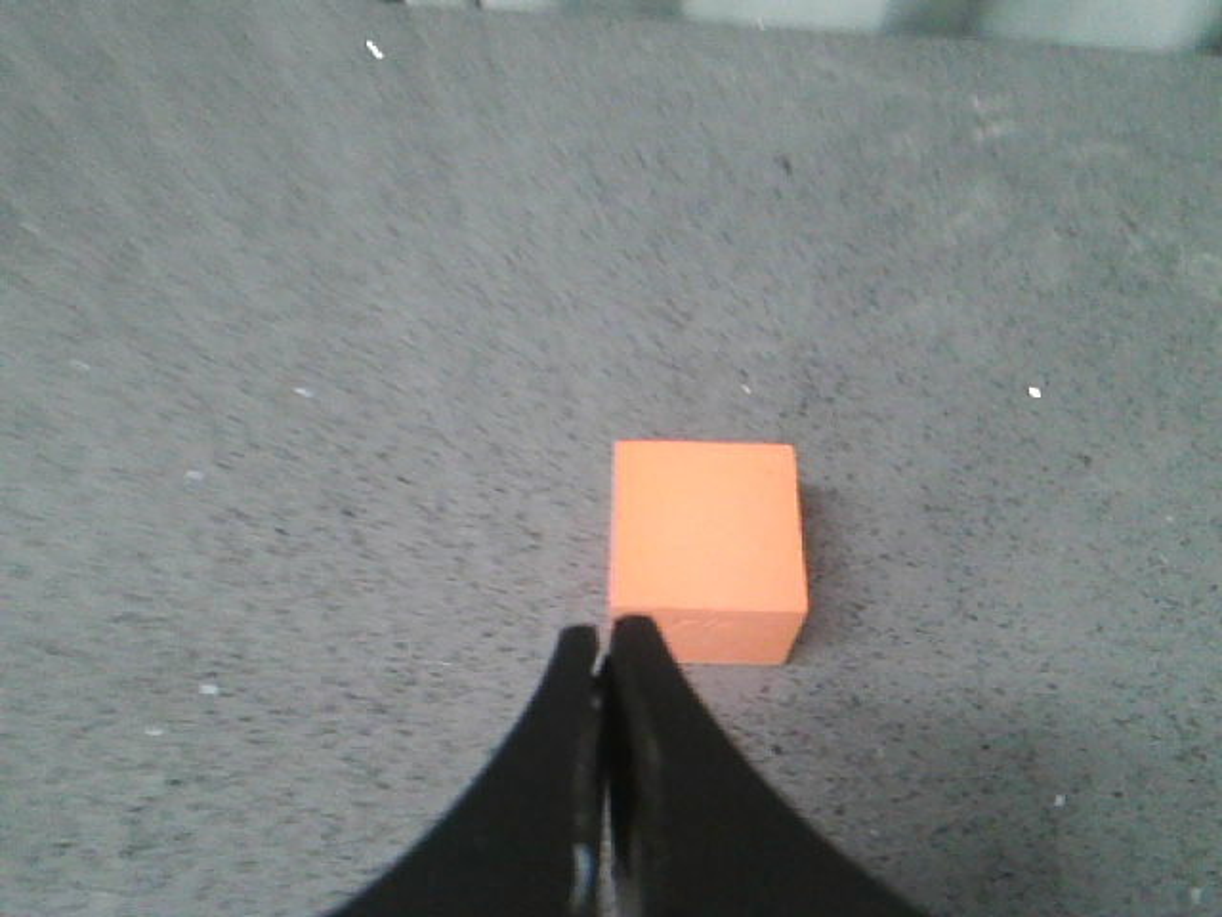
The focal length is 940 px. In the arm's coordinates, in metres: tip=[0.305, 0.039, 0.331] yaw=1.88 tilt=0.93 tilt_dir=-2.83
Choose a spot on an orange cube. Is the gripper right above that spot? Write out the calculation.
Orange cube: pixel (705, 551)
Where the gripper would land: (637, 912)
Error right in the picture ≈ 0.025 m
Error up in the picture ≈ 0.095 m
Picture right, in the arm's axes = (cos(yaw), sin(yaw)) = (cos(1.88), sin(1.88)) = (-0.304, 0.953)
Picture up, in the arm's axes = (-sin(yaw), cos(yaw)) = (-0.953, -0.304)
Move = error right · picture right + error up · picture up = 0.025 · (-0.304, 0.953) + 0.095 · (-0.953, -0.304) = (-0.098, -0.005) m
Target = tip + move = (0.305, 0.039) + (-0.098, -0.005) = (0.207, 0.034) m
Distance to move = √((-0.098)² + (-0.005)²) = 0.098 m
Lined up (within 0.02 m)? 0.098 ≥ 0.02, so no
